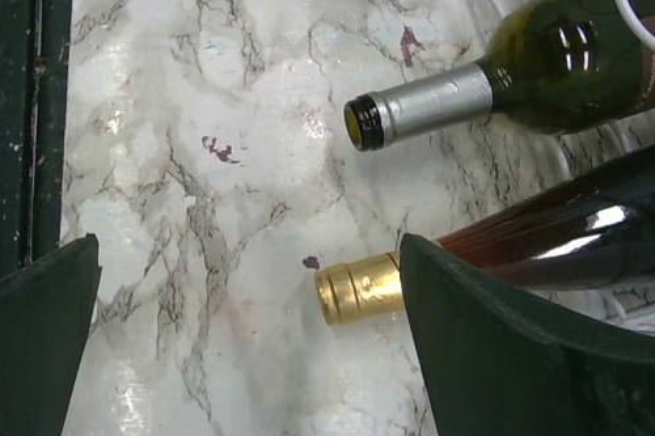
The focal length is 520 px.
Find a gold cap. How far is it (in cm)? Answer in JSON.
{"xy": [358, 290], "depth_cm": 24.0}
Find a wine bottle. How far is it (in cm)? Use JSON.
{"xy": [565, 67], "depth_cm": 24.4}
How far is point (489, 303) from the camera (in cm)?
9.1
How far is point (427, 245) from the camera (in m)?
0.130
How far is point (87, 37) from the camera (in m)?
0.313
